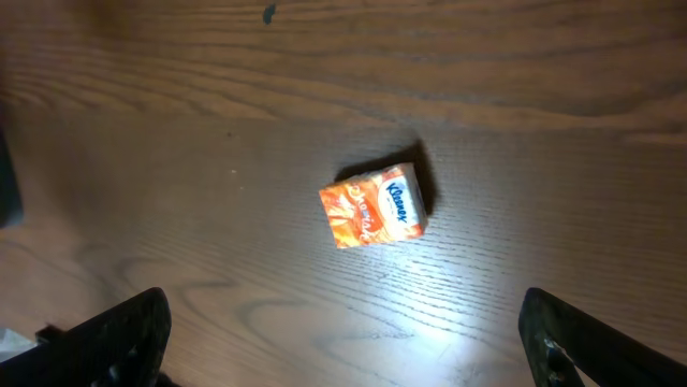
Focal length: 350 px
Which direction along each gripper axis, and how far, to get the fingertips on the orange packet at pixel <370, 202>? Right: 0.021 metres / down: 0.041 metres / forward: 0.156 metres
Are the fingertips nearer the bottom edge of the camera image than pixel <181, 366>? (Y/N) N
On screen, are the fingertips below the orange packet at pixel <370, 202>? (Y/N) Y
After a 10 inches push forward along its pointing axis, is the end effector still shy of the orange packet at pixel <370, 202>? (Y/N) N
